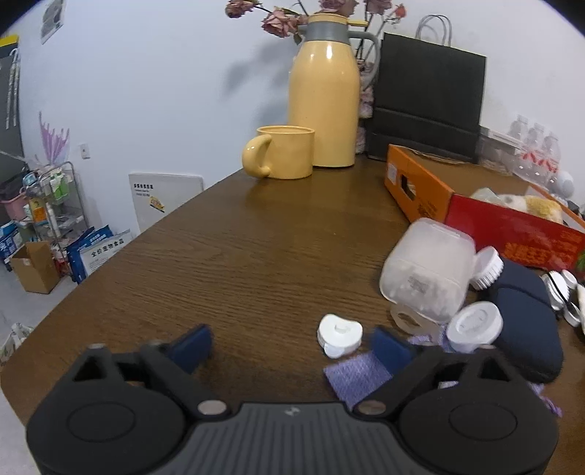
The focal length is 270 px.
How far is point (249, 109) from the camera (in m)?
0.717
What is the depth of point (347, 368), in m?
0.143
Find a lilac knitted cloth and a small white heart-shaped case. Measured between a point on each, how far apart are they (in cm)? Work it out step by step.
Lilac knitted cloth: pixel (357, 376), depth: about 13.8 cm
Small white heart-shaped case: pixel (339, 331), depth: about 15.5 cm
Offset in the image plane: about 2.3 cm
Depth offset = 15.5 - 13.8 = 1.7 cm
Distance = sqrt(offset in the image plane^2 + depth offset^2) = sqrt(2.3^2 + 1.7^2) = 2.9 cm
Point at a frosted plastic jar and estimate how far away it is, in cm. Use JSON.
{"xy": [425, 272], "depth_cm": 16.8}
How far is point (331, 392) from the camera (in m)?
0.135
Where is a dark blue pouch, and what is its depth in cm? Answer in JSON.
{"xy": [522, 325], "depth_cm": 12.8}
